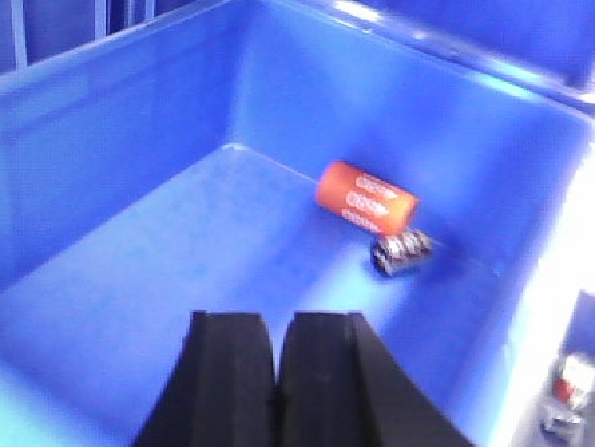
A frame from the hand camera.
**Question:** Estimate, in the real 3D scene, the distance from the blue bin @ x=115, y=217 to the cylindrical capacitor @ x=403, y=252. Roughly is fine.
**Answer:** 23 centimetres

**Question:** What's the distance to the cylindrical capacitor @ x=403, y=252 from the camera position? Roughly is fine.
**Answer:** 55 centimetres

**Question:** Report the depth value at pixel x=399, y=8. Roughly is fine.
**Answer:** 95 centimetres

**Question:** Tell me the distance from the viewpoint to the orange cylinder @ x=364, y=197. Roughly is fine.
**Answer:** 58 centimetres

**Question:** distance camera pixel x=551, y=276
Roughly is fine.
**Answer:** 37 centimetres

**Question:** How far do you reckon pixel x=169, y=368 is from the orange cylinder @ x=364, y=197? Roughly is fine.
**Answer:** 22 centimetres

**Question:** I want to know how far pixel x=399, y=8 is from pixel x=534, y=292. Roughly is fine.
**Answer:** 68 centimetres

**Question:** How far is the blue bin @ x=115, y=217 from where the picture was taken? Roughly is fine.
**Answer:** 54 centimetres

